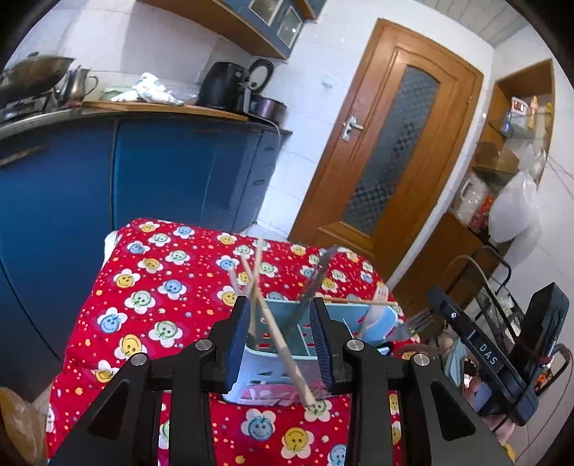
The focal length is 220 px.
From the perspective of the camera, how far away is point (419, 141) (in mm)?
1137

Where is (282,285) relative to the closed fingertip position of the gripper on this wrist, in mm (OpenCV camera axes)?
(0, 34, 249)

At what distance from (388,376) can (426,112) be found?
1.625 meters

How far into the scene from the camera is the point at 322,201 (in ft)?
4.996

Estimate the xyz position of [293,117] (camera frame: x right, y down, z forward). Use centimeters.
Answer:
(8.3, -89.5, 136.1)

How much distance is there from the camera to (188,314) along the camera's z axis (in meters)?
0.262

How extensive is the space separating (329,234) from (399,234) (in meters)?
0.526

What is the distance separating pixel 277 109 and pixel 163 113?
3.052ft

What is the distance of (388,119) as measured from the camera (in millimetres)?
1150

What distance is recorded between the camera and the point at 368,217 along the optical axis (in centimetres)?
147.8

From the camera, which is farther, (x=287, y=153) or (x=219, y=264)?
(x=287, y=153)

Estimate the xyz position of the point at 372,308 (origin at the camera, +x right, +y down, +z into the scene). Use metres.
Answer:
(0.107, 0.075, 0.240)

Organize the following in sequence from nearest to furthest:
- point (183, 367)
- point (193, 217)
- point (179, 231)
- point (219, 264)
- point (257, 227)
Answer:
point (183, 367)
point (219, 264)
point (179, 231)
point (193, 217)
point (257, 227)

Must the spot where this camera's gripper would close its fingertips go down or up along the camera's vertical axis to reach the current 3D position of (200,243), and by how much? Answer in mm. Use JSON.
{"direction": "up", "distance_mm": 38}

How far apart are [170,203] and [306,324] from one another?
70.8 cm

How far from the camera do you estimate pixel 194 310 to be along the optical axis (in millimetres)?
270

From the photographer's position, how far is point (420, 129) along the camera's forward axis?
1.100m

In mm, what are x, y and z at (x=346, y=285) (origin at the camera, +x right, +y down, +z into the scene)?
(131, 83, 439)

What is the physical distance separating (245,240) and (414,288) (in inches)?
49.08

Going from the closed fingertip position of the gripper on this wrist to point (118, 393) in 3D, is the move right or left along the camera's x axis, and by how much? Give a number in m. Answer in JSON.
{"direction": "left", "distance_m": 0.054}

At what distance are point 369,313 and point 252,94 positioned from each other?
4.586 feet

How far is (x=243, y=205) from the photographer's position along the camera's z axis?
137.6 cm

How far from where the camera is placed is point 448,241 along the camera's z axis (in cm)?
102.7

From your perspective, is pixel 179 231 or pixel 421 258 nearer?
pixel 179 231

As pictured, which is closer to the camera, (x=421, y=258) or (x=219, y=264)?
(x=219, y=264)

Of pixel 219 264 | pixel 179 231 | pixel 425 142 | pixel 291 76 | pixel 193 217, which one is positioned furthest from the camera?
pixel 291 76

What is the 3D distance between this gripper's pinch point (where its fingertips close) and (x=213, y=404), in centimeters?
15.7
